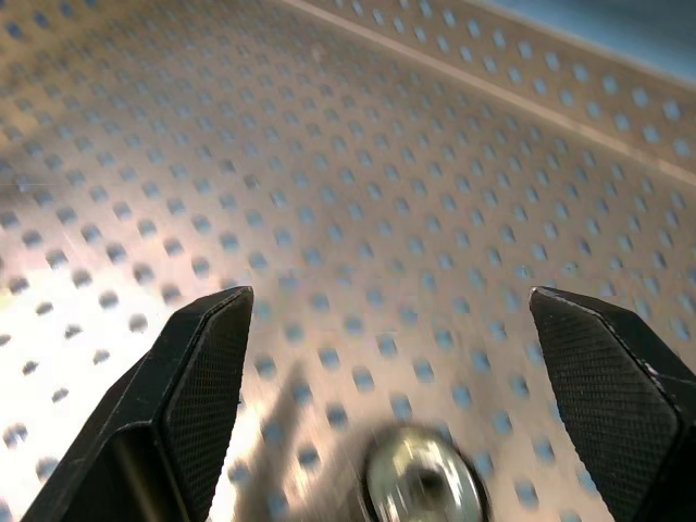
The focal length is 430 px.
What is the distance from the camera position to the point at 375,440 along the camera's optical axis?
0.133 meters

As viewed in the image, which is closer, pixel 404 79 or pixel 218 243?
pixel 218 243

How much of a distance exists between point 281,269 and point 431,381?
0.222 ft

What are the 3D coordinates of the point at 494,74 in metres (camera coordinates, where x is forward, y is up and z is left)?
(0.235, 0.106, -0.085)

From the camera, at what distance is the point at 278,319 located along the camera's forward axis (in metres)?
0.153

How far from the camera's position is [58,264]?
0.156m

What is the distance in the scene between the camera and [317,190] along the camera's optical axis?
18.6 centimetres

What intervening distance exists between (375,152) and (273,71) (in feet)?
0.254

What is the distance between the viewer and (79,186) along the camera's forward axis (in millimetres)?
177

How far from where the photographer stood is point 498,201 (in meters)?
0.193

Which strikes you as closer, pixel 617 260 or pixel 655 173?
pixel 617 260

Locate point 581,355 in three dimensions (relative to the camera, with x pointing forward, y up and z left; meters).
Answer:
(0.082, -0.017, -0.046)

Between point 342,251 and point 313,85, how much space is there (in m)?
0.106

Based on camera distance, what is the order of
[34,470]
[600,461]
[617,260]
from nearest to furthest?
[600,461] < [34,470] < [617,260]

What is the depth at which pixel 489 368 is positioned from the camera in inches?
5.90

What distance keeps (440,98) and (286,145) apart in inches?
3.55

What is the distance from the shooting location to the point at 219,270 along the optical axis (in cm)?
16.2

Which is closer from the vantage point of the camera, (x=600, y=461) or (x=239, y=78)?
(x=600, y=461)

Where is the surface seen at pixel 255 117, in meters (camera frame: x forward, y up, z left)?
(0.208, 0.071, 0.041)

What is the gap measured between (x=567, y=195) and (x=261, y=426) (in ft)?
0.551

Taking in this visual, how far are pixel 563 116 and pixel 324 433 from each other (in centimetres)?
20.6

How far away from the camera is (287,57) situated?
236 millimetres

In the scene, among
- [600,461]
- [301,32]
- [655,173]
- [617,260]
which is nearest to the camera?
[600,461]
